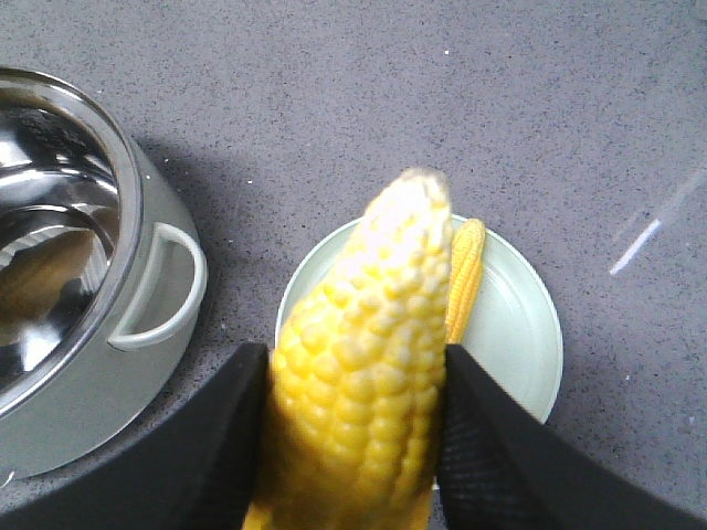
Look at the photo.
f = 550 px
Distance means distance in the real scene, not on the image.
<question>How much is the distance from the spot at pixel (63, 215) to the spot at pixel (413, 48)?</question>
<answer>337 mm</answer>
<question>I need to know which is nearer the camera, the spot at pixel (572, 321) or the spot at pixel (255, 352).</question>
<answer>the spot at pixel (255, 352)</answer>
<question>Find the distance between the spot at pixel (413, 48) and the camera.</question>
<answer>516 mm</answer>
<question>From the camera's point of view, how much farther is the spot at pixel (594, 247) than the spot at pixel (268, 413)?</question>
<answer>311 mm</answer>
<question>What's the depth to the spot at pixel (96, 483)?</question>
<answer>67 mm</answer>
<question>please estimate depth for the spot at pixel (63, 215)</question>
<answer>428 mm</answer>
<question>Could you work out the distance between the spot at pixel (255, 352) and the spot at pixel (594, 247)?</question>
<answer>369 mm</answer>
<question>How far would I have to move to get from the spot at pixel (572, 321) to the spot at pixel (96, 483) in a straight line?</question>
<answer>377 mm</answer>
